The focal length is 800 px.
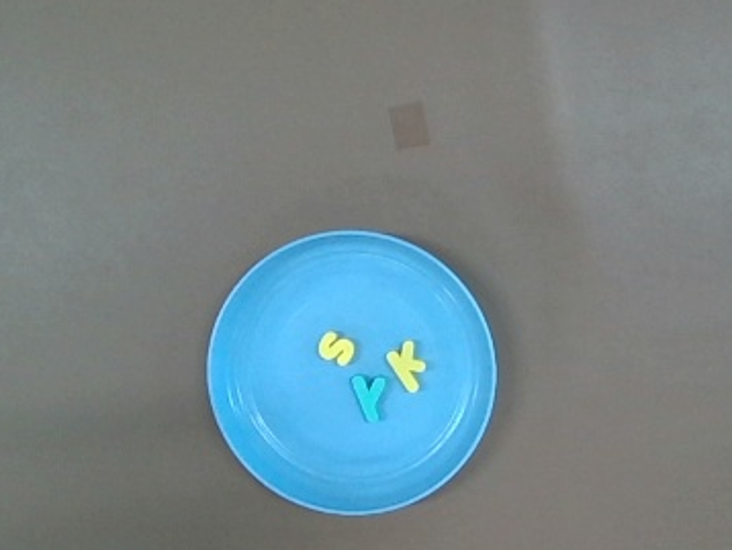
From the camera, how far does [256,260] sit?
574mm

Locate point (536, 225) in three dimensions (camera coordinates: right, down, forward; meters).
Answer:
(0.120, -0.034, 0.550)

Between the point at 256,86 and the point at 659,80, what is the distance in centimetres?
27.8

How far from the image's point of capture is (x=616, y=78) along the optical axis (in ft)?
1.773

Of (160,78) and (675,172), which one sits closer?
(675,172)

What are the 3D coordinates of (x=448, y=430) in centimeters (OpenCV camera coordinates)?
(5.9, 11.0, 55.3)

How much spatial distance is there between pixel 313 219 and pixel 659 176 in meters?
0.244

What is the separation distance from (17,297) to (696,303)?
0.482 m

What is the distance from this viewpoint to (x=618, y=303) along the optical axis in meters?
0.546

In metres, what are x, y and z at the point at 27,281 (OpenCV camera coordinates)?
(-0.236, 0.006, 0.593)

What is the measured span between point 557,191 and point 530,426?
6.63 inches

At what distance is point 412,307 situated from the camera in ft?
1.821

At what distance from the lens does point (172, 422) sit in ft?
1.920

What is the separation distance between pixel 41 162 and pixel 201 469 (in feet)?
0.794

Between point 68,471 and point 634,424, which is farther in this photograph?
point 68,471

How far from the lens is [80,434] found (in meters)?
0.593

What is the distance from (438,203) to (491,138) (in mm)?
58

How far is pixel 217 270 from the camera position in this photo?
1.894 ft

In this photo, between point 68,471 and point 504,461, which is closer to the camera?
point 504,461

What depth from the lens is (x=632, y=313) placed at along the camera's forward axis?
0.545 m

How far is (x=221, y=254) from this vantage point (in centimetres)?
57.6
